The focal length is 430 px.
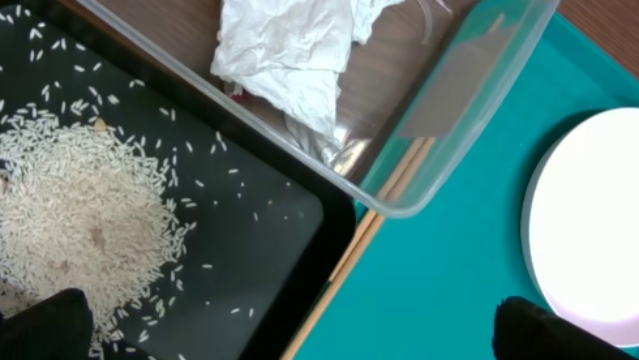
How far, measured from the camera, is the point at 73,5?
0.243 metres

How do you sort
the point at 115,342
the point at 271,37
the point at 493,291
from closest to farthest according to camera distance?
the point at 271,37, the point at 115,342, the point at 493,291

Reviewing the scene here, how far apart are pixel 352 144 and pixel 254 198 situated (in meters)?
0.079

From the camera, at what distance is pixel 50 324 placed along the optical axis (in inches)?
3.06

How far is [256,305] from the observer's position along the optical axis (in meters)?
0.290

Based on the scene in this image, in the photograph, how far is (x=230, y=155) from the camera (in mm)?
280

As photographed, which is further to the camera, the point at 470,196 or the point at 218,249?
the point at 470,196

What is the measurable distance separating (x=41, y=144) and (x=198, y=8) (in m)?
0.132

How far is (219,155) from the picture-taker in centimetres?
27.8

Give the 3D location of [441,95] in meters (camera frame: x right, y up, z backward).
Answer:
(0.075, 0.052, -0.264)

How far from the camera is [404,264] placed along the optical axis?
317 mm

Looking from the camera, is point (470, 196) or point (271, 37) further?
point (470, 196)

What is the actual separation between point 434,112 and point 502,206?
0.411ft

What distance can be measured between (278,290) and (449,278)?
0.131 m

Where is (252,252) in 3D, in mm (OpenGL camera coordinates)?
(-46, -49, -287)

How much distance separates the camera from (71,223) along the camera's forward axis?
25.4cm

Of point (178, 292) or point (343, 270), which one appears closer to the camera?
point (178, 292)

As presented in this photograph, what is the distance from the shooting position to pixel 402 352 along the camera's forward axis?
12.59 inches

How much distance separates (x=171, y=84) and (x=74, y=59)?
6.1 centimetres

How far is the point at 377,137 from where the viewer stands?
30.7cm

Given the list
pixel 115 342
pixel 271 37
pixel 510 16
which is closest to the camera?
pixel 271 37

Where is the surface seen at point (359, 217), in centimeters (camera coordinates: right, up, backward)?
(2.7, -2.6, -30.2)

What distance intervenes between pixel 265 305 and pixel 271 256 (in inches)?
1.35
